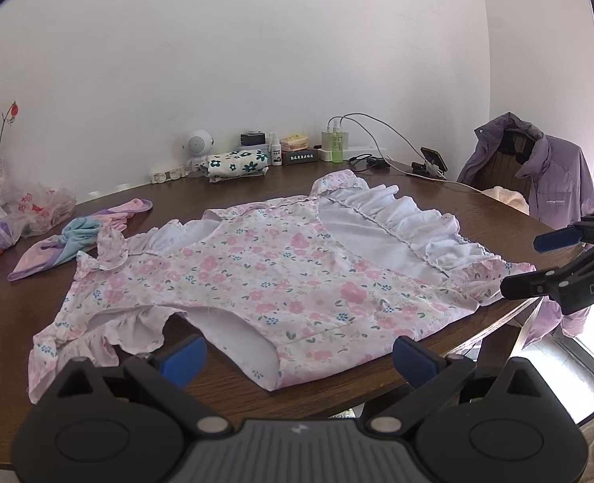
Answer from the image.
Straight-line distance, the purple jacket at 539,180 to pixel 283,199? Use inches.
Answer: 32.1
If I drew a straight line from the round brown table at 479,216 to the pink floral dress at 269,275, how long would it be? Use inches.
Answer: 15.5
Which is closer to the camera if you compare the purple jacket at 539,180 and the round brown table at 479,216?
Answer: round brown table
Compare the depth of pixel 426,105 and the pink floral dress at 269,275. Which is farther?
Answer: pixel 426,105
Is the camera more than 5 in away from pixel 166,389? Yes or no?
Answer: No
For this image, determine the depth of pixel 470,232. Use inches.
Answer: 15.5
please estimate depth for pixel 279,477
Use inches.
Answer: 1.5
